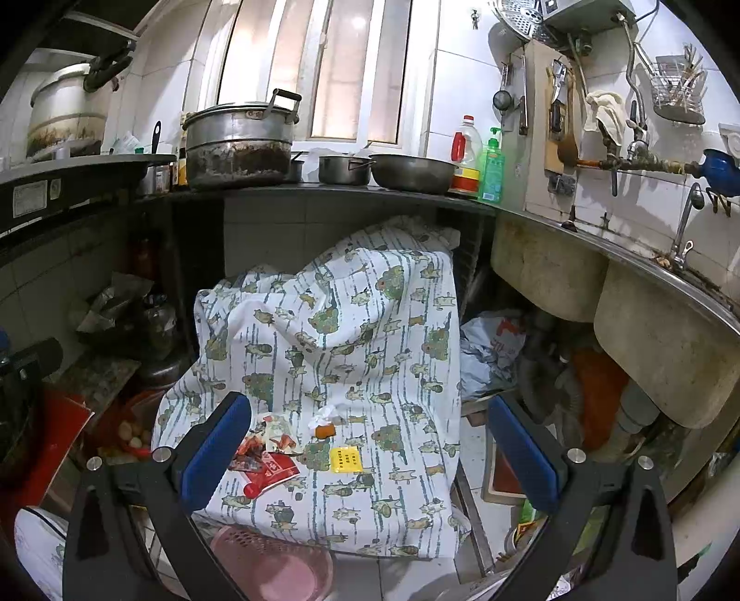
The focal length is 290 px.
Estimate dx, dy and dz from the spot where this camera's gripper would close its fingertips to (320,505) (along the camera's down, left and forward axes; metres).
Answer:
(0.293, 0.085, 0.268)

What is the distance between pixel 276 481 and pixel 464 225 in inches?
27.77

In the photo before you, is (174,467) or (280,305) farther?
(280,305)

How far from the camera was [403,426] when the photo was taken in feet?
1.940

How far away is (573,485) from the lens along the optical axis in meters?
0.052

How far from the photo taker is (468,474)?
647 millimetres

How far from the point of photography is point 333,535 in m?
0.358

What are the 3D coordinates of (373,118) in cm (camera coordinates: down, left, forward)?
(-73.1, -1.2, 89.8)

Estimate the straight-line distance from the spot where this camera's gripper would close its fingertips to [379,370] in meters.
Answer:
0.510

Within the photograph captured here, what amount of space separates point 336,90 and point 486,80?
1.803 feet

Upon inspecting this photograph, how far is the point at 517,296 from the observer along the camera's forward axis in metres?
0.797

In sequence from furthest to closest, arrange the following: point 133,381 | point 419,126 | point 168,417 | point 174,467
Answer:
point 419,126
point 133,381
point 168,417
point 174,467

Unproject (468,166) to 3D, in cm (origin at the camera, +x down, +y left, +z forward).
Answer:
(-43.9, -29.8, 74.6)

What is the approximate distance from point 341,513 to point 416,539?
5.68 inches

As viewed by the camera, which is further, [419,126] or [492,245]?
[419,126]

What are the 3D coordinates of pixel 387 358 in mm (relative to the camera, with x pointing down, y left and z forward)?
(106, -39, 632)

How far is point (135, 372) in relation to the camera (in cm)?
61.2

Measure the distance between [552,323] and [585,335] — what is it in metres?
0.099

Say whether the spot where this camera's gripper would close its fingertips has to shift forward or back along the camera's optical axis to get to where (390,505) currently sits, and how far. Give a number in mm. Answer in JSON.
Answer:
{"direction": "forward", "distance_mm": 281}

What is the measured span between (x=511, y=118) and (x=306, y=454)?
1085 millimetres

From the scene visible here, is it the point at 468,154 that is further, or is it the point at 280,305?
the point at 468,154

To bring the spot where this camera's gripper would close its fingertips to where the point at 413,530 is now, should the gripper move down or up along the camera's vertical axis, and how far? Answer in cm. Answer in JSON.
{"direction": "down", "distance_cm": 33.8}

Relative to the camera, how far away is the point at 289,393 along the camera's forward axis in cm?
57.1

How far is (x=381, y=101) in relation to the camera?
34.29 inches

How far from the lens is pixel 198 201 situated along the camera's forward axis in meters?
0.660

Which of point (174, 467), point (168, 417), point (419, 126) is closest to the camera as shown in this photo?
point (174, 467)

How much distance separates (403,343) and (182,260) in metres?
0.613
